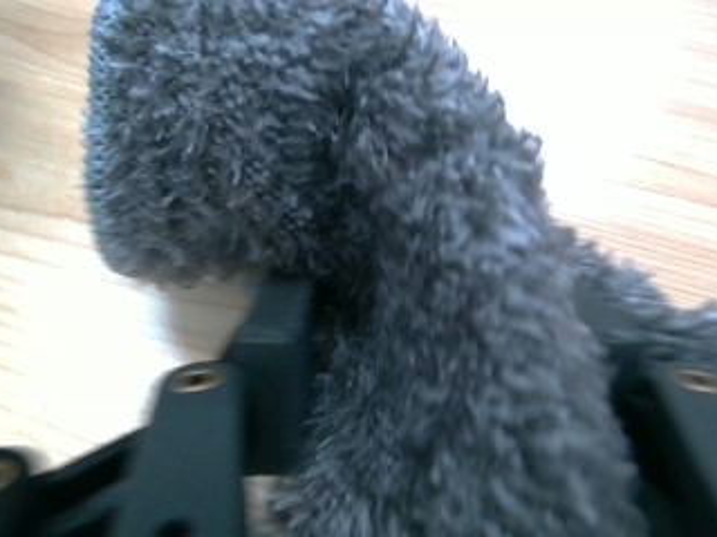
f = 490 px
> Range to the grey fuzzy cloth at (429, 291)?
5.7cm
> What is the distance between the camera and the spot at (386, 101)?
6.2cm
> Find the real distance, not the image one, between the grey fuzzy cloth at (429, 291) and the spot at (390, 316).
0.8cm
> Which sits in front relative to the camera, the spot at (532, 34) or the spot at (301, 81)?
the spot at (301, 81)
